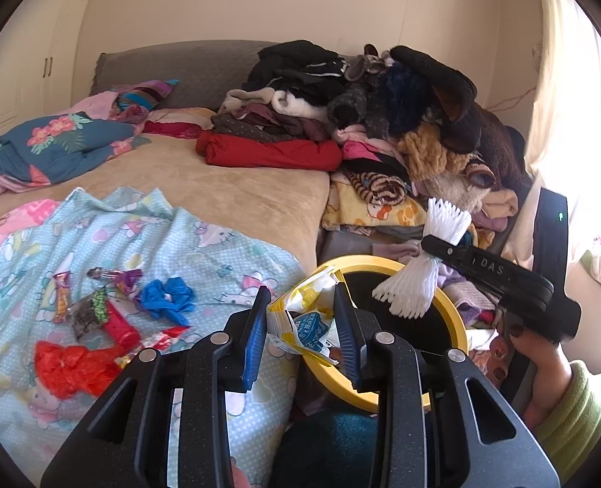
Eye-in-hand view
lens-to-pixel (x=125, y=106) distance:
1.001 metres
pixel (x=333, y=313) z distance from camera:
0.114 metres
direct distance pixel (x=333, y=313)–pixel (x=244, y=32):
1.868 metres
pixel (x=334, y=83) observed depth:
0.800 metres
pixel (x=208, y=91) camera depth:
1.201 metres
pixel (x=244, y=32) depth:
1.156 metres
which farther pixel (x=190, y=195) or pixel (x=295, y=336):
Pixel (x=190, y=195)
